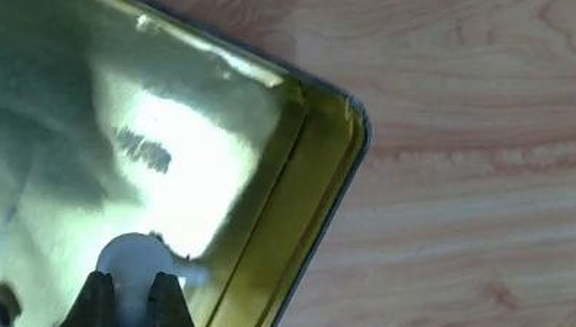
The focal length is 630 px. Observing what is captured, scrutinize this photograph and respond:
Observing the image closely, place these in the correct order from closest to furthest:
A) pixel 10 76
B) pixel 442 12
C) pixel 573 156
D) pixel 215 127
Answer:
pixel 10 76 < pixel 215 127 < pixel 442 12 < pixel 573 156

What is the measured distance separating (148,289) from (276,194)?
0.369 ft

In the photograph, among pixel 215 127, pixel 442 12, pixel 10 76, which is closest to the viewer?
pixel 10 76

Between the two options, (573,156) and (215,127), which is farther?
(573,156)

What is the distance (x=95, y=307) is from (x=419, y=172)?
0.553ft

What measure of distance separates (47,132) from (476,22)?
0.521 feet

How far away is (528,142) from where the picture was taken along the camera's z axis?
0.266 meters

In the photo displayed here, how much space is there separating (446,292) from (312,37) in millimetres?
119

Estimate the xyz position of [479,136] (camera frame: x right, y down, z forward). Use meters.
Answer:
(0.071, -0.010, 0.258)

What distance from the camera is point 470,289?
0.272m

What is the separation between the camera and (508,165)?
26.5cm

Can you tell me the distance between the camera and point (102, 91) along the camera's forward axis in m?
0.206

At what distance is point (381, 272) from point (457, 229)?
1.35 inches

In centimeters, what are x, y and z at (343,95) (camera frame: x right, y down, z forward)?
(1.8, -2.3, 22.7)

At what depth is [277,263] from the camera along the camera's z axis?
234 mm

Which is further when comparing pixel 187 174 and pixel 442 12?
pixel 442 12

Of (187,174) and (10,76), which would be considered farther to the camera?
(187,174)

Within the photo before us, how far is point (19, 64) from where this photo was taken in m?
0.195

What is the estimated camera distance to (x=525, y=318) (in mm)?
284

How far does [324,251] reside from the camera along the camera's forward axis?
24.8 centimetres

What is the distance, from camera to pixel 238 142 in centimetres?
22.5

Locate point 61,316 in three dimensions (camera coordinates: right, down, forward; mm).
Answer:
(-82, 56, 216)

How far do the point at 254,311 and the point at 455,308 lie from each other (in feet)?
0.290
